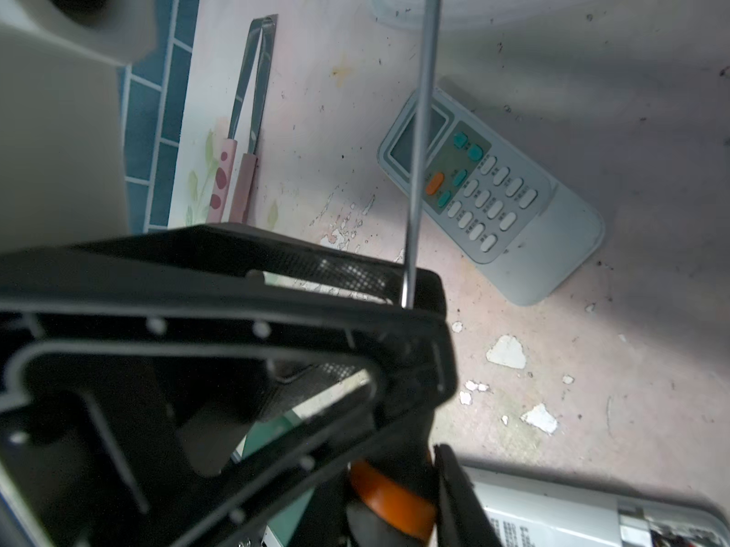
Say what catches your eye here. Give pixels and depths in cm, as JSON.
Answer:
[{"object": "grey remote", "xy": [492, 198], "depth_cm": 16.0}]

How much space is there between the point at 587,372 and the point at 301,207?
0.781 feet

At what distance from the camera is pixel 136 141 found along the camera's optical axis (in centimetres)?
46.8

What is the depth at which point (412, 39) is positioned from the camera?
21.1cm

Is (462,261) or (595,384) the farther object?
(462,261)

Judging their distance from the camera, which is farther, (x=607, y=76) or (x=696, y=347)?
(x=607, y=76)

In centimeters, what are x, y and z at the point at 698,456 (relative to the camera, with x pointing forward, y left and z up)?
(11.7, -14.1, -7.3)

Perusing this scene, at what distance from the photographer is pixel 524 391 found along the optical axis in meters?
0.161

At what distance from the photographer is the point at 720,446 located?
0.371ft

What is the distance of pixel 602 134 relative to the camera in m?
0.142

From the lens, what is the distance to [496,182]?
0.517ft

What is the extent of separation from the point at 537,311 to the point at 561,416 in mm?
52

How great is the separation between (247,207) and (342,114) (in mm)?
146

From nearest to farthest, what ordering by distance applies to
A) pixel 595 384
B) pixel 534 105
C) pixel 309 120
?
pixel 595 384, pixel 534 105, pixel 309 120

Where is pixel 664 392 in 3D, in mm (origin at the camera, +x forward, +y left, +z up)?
(124, -133, -49)

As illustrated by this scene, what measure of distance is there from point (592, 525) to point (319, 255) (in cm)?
16.9

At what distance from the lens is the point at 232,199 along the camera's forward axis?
1.045 feet

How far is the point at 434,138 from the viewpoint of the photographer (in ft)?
0.594
